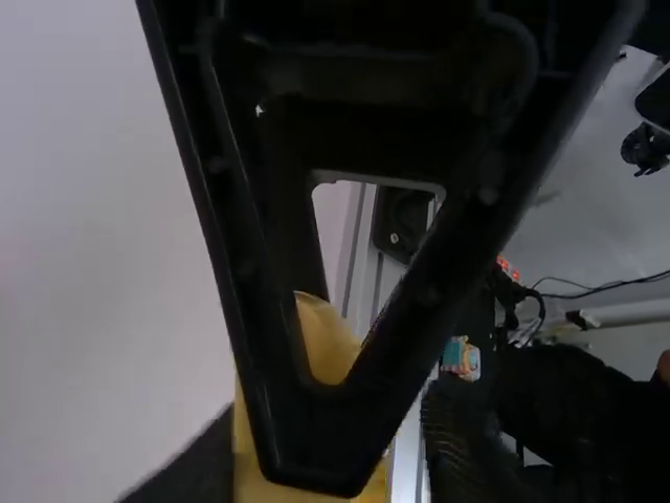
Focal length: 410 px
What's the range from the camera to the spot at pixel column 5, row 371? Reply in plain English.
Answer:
In camera coordinates, the spot at pixel column 5, row 371 has a depth of 22.4 cm.
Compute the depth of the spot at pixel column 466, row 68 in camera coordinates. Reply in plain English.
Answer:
Seen from the camera, the spot at pixel column 466, row 68 lies at a depth of 5.4 cm.
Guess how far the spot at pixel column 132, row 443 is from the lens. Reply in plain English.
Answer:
The depth of the spot at pixel column 132, row 443 is 25.6 cm.
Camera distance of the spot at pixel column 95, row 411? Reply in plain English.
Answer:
The camera is separated from the spot at pixel column 95, row 411 by 24.8 cm.
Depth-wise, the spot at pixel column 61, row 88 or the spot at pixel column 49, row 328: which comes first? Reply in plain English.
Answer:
Of the spot at pixel column 61, row 88 and the spot at pixel column 49, row 328, the one in front from the camera's view is the spot at pixel column 49, row 328.
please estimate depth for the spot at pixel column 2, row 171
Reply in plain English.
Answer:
The range from the camera to the spot at pixel column 2, row 171 is 24.5 cm.
